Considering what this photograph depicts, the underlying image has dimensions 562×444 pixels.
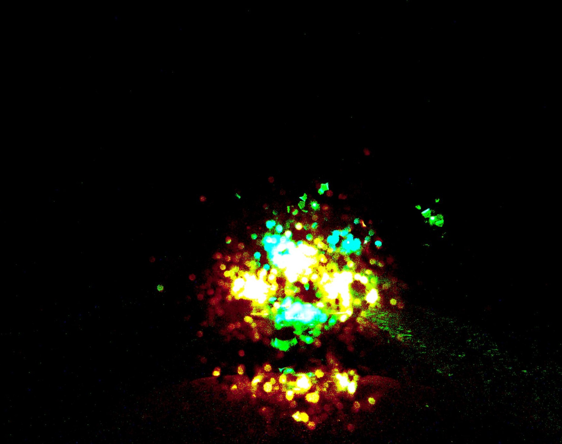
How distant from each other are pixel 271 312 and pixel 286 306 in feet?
0.83

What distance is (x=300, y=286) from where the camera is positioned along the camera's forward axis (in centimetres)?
476

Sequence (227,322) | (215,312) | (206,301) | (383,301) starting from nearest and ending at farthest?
1. (227,322)
2. (215,312)
3. (383,301)
4. (206,301)

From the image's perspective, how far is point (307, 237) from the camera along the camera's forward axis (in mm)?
49217

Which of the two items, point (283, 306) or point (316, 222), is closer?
point (283, 306)

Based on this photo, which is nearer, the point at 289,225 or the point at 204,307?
the point at 204,307

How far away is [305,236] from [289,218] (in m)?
3.81

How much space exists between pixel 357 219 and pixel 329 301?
883 inches

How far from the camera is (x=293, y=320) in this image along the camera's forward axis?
4.60 meters

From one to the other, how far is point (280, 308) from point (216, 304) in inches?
241

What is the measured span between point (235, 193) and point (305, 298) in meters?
73.9

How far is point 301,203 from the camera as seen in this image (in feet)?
165

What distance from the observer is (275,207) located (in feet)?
168

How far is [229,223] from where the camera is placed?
238ft

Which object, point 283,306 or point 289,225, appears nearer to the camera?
point 283,306

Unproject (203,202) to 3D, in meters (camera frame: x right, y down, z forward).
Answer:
(-16.68, -4.23, 68.66)

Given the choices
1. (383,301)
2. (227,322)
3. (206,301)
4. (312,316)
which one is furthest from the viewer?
(206,301)

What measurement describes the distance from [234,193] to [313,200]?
1261 inches

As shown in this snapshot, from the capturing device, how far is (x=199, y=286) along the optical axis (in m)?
17.6

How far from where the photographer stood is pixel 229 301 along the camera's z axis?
10.6 metres

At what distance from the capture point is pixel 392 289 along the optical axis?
35.8ft

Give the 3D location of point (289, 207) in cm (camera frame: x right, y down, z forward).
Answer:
(139, -221, 5050)

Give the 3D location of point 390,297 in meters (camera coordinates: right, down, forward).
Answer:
(3.43, 2.31, 9.53)
